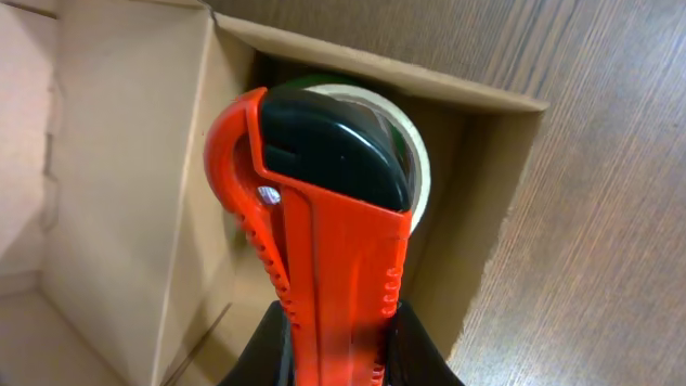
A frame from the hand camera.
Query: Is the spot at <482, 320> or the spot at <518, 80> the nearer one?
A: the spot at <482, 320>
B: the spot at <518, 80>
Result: B: the spot at <518, 80>
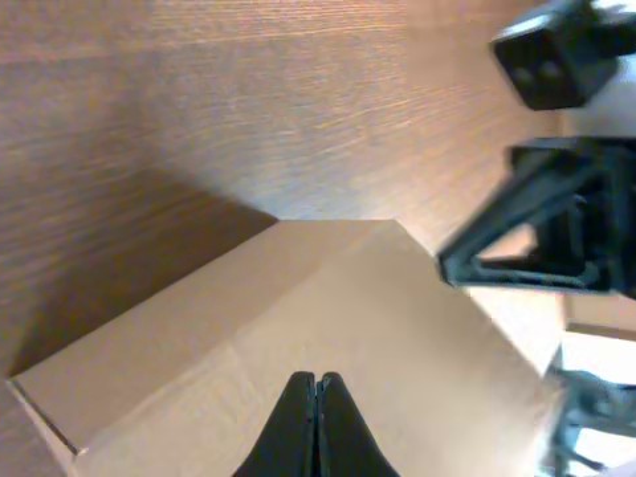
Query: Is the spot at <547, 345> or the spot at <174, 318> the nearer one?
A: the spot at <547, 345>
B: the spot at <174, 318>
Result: B: the spot at <174, 318>
